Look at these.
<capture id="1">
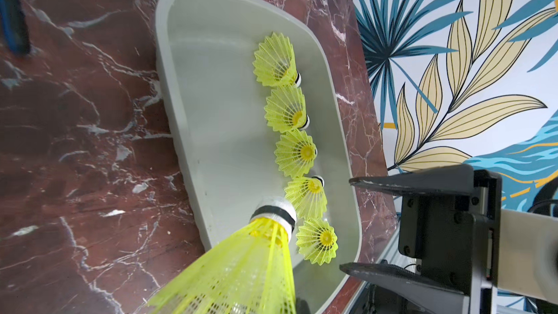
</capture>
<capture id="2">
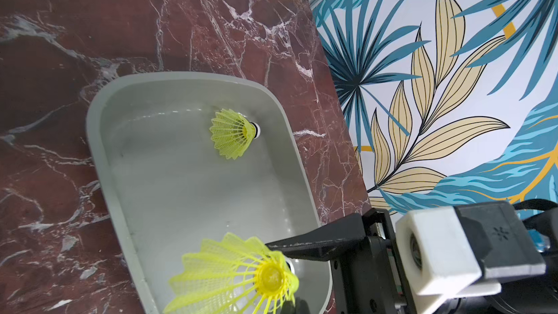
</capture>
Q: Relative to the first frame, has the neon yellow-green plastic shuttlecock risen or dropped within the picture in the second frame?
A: risen
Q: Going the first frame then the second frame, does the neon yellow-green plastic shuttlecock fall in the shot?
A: no
